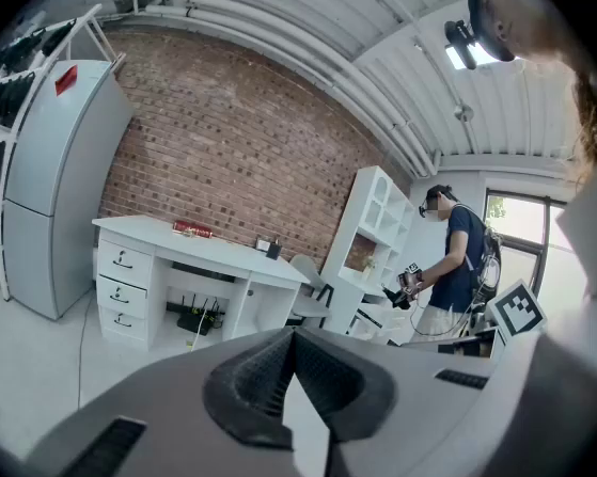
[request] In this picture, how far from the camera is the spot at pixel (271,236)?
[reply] Somewhere near 1.42 m.
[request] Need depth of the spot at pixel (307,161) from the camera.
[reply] Its depth is about 1.45 m.
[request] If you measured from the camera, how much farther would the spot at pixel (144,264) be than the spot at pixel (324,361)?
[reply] Around 0.50 m deeper.
